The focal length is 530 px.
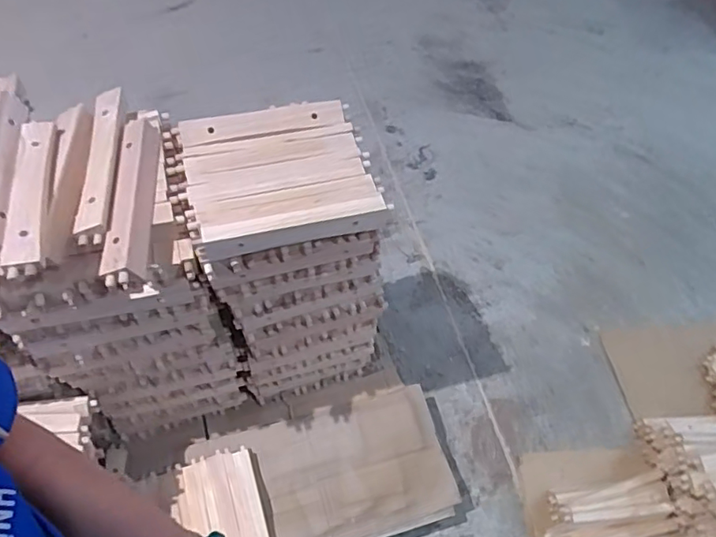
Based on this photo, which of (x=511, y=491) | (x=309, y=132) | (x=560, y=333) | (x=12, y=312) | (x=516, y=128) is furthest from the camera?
(x=516, y=128)

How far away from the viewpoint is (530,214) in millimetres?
1685

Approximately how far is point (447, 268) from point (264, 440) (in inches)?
28.39

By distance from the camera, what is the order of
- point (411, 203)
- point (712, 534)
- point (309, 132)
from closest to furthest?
1. point (309, 132)
2. point (712, 534)
3. point (411, 203)

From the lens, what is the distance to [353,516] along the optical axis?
1060 millimetres

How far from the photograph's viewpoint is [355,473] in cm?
111.6

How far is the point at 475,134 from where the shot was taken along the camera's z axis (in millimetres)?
1882

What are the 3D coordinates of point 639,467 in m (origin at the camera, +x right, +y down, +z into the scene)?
(0.665, 0.470, 1.207)

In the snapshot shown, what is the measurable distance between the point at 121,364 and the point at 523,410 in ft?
3.039

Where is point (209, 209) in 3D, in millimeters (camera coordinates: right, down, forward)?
(-199, -78, 728)

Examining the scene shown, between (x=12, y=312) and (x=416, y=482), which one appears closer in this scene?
(x=12, y=312)

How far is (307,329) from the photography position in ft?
3.238

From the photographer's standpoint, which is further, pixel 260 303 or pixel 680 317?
pixel 680 317

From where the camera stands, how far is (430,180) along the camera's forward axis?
1748 mm

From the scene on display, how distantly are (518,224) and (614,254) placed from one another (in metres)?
0.306

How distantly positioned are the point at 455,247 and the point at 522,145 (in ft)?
1.745

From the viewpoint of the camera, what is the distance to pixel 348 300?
95.3 cm

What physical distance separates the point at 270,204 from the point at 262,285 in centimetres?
14.6

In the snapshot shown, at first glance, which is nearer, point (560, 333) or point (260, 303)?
point (260, 303)

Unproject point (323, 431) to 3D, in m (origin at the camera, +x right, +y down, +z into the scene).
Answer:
(-0.077, 0.364, 1.160)

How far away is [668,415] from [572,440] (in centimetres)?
26.2

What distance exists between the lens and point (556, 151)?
186.1 cm

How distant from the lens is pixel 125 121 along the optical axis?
0.766 metres
